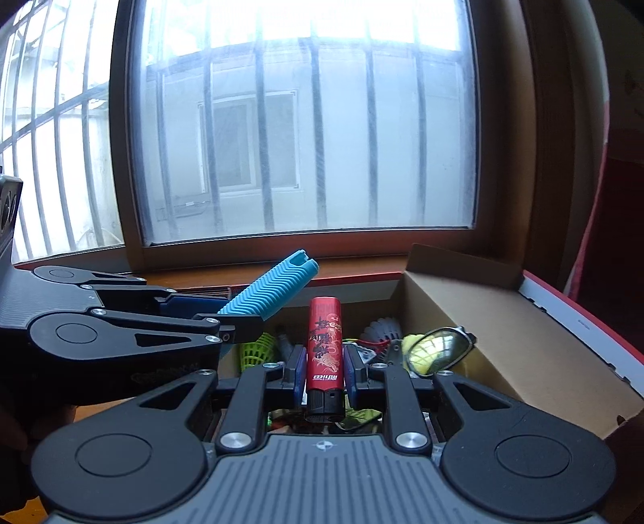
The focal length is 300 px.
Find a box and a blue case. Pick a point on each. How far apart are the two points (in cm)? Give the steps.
Box: pixel (533, 359), depth ≈ 23.6 cm
Blue case: pixel (271, 292), depth ≈ 20.3 cm
Difference across the image ≈ 24.9 cm
Depth difference = 23.6 - 20.3 = 3.3 cm
Distance = √(difference across the image² + depth difference²) = √(24.9² + 3.3²) = 25.1 cm
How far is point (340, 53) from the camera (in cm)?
51.1
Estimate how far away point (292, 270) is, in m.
0.219
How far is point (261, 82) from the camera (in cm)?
52.5
